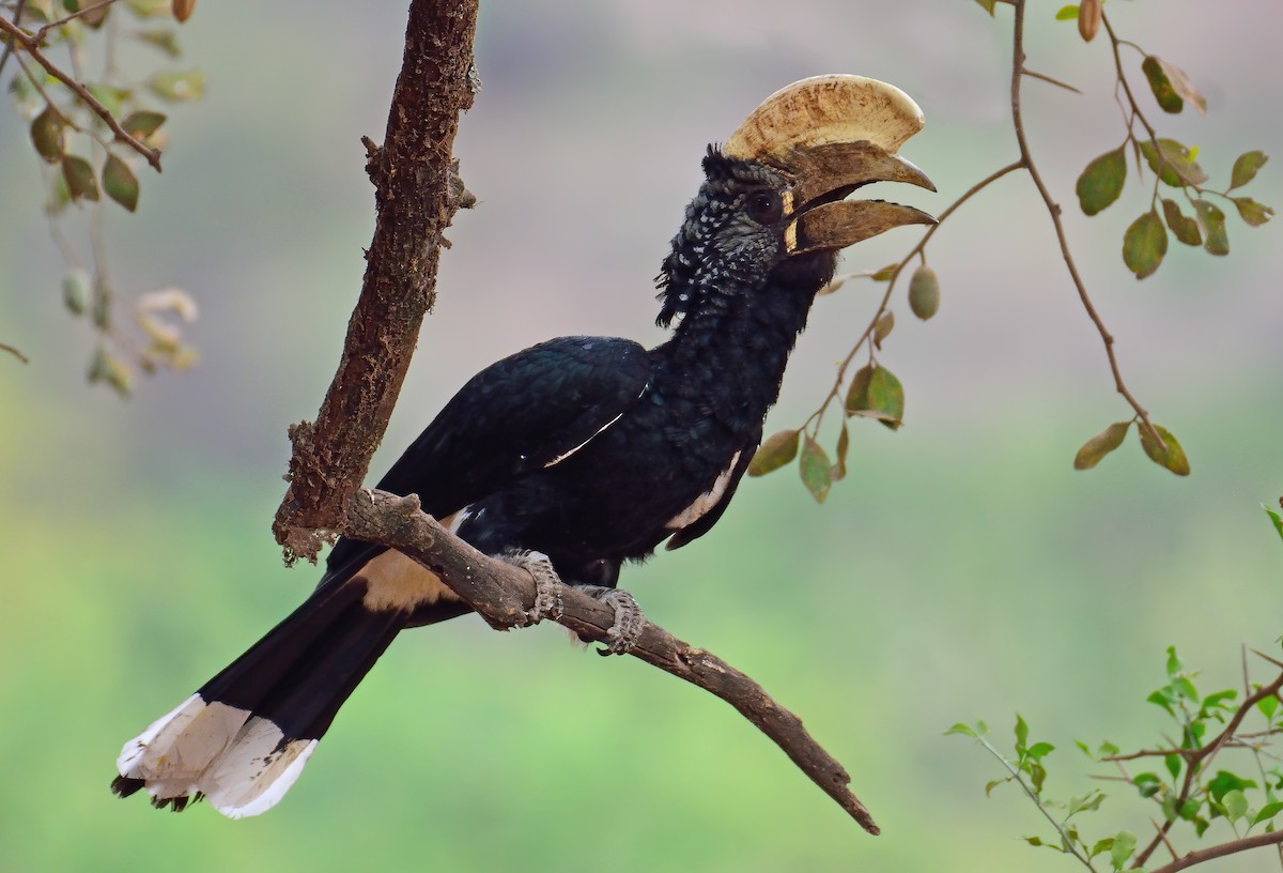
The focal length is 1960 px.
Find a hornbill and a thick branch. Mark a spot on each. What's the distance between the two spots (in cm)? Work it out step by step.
Hornbill: pixel (573, 442), depth ≈ 133.9 cm
Thick branch: pixel (589, 624), depth ≈ 131.7 cm
Gap across the image ≈ 12.3 cm
Depth gap = 133.9 − 131.7 = 2.2 cm
Straight-line distance = √(gap across the image² + depth gap²) = √(12.3² + 2.2²) = 12.5 cm
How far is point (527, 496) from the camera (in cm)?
134.3
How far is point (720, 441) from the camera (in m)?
1.377
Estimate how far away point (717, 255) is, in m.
1.402
